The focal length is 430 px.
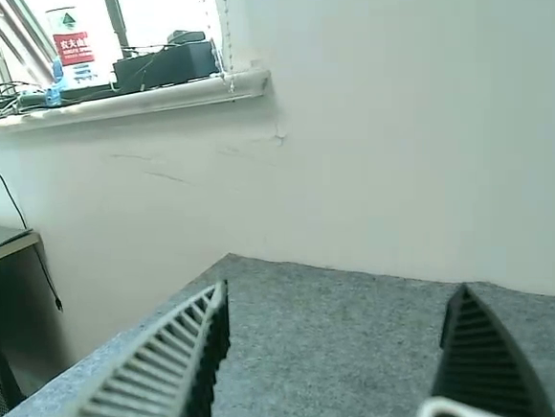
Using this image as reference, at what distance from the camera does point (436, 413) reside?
0.240 ft

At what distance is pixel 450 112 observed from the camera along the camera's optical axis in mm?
458

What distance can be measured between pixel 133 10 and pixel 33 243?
0.604 m

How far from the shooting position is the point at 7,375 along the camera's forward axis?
1.125 metres

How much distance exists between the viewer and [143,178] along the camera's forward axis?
74.8cm

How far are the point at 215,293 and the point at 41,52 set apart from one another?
0.971 meters

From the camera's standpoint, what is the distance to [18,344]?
3.927ft

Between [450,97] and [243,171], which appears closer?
[450,97]

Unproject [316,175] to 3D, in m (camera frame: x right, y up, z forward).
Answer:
(0.051, 0.043, 0.567)

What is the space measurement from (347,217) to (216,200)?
22.0cm

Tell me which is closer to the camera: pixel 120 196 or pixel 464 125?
pixel 464 125

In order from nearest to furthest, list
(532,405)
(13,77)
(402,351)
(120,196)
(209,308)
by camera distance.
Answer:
(532,405), (209,308), (402,351), (120,196), (13,77)

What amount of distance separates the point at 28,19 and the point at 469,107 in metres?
0.867

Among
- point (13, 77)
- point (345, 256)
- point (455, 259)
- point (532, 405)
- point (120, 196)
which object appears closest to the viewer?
point (532, 405)

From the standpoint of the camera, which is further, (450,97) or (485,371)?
(450,97)

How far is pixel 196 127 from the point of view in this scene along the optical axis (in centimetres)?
64.6

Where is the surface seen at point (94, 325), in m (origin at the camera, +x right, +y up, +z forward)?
(-0.435, -0.277, 1.022)

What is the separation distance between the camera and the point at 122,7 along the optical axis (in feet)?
2.410

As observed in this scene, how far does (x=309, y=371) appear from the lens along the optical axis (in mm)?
410

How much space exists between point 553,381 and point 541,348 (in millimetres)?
41

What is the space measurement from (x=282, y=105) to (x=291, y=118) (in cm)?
1.9

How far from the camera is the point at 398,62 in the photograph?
468 millimetres

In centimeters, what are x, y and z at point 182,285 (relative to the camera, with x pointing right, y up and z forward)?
(-17.6, -14.1, 79.3)
